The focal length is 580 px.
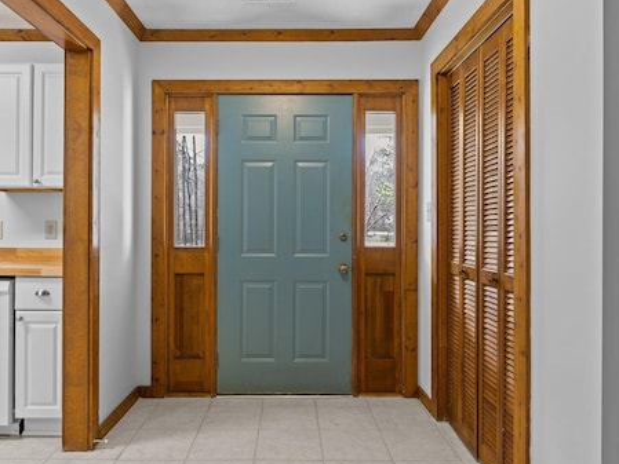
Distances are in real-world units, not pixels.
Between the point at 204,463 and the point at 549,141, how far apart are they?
2.18 meters

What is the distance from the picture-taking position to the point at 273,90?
4.08 metres

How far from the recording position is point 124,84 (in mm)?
3730

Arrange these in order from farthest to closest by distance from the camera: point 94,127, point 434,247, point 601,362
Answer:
point 434,247, point 94,127, point 601,362

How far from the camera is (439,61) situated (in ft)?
11.7

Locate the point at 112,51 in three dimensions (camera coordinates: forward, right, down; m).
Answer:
(3.45, -1.19, -1.09)

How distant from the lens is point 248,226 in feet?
13.5

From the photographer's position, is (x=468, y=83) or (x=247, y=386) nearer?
(x=468, y=83)

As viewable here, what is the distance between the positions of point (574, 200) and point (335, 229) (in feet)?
7.76

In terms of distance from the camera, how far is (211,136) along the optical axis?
408 centimetres

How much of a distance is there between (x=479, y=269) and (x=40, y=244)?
2.84 metres

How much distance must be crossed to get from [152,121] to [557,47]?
2851 millimetres

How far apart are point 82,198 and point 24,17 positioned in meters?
0.93

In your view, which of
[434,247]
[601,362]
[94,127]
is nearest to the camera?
[601,362]

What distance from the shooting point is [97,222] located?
3.14 metres

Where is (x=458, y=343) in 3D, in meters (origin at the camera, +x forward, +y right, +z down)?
(3.36, 0.85, 0.64)

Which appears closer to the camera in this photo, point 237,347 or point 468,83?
point 468,83

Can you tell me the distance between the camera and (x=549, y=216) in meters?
2.04

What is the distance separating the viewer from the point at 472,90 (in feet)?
10.3

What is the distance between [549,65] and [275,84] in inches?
92.8

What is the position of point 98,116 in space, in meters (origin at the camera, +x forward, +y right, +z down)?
(3.16, -1.17, -0.64)

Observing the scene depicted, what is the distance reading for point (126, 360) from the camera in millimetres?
3775

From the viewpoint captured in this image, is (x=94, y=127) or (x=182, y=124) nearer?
(x=94, y=127)
